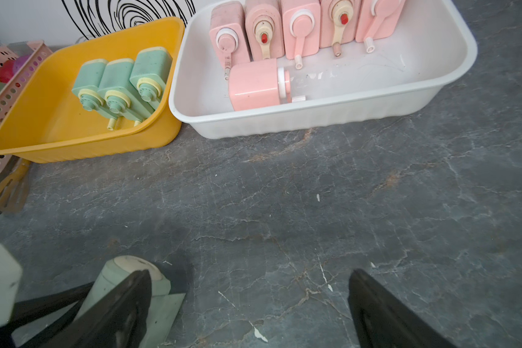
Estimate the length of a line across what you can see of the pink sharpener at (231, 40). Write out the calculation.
True size ≈ 5.6 cm
Edges: (211, 43), (246, 38)
Size in the image = sqrt((246 - 211)^2 + (43 - 38)^2) = 35 px
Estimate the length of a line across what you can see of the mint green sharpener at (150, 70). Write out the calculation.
True size ≈ 8.6 cm
Edges: (142, 98), (159, 46)
Size in the image = sqrt((159 - 142)^2 + (98 - 46)^2) = 55 px
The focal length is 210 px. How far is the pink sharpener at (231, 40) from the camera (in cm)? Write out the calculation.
Depth = focal length * true size / size in the image = 210 * 5.6 / 35 = 33.6 cm
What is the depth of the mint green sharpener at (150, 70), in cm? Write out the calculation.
Depth = focal length * true size / size in the image = 210 * 8.6 / 55 = 32.8 cm
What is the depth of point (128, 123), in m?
0.395
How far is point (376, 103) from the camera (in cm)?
23.2
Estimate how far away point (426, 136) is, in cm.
25.1
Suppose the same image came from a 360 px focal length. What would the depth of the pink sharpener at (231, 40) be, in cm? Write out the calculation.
Depth = focal length * true size / size in the image = 360 * 5.6 / 35 = 57.6 cm
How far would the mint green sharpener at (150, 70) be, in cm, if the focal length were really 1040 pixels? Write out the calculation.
Depth = focal length * true size / size in the image = 1040 * 8.6 / 55 = 162.6 cm
